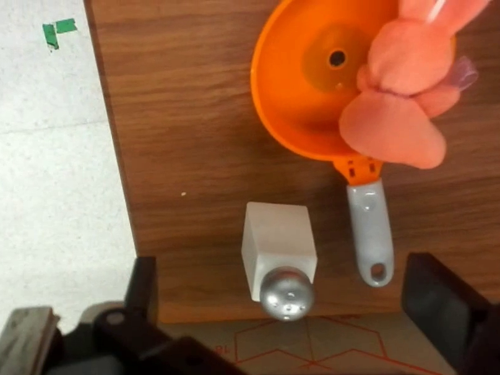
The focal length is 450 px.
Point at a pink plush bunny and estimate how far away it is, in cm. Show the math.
Pixel: (405, 62)
Edge pixels: (367, 61), (461, 88)
Apparent span = √((461 − 367)² + (88 − 61)²) = 98 px
Actual span ≈ 4.1 cm
Depth = focal length × actual span / apparent span = 450 × 4.1 / 98 = 18.8 cm
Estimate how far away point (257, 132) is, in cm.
25.6
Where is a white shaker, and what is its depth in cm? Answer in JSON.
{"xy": [280, 232], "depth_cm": 24.1}
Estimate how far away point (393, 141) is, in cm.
20.3
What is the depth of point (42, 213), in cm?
111.8
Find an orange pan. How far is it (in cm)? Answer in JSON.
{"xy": [284, 98], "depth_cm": 23.3}
